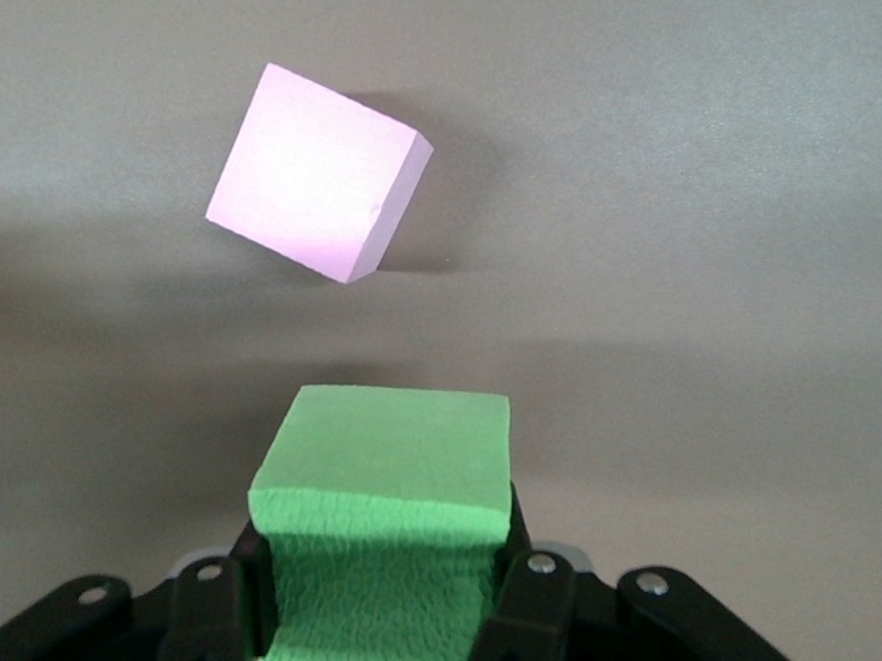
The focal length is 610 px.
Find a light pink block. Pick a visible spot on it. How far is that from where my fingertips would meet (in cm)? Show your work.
Where the fingertips would meet: at (392, 507), depth ≈ 16.4 cm
Light pink block: at (322, 173), depth ≈ 21.4 cm
Ahead = object depth − fingertip depth = 21.4 − 16.4 = 5.0 cm
Right of the fingertips ≈ -2.8 cm
Down from the fingertips ≈ -10.0 cm
Total distance = √(ahead² + right² + down²) = √(5.0² + (-2.8)² + (-10.0)²) = 11.5 cm
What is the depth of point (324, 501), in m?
0.12
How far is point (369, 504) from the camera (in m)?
0.12
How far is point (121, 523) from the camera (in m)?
0.31
